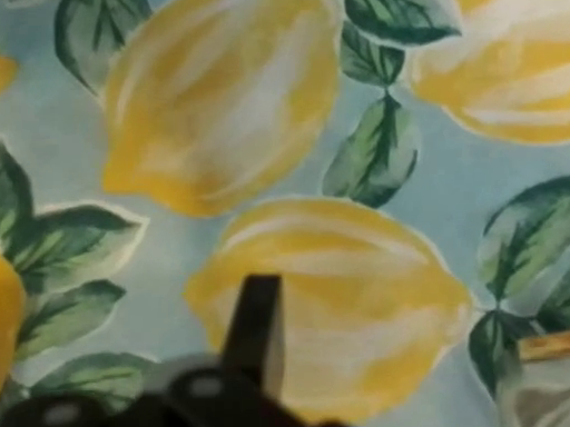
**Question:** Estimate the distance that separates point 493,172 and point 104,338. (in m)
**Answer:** 0.130 metres

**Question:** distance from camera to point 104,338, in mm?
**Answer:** 260 millimetres

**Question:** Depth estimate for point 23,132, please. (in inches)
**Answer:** 10.7 inches

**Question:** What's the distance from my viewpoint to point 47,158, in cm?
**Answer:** 27.0 centimetres

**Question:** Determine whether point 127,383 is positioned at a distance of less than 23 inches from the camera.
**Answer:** Yes

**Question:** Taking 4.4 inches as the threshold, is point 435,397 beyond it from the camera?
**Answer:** Yes

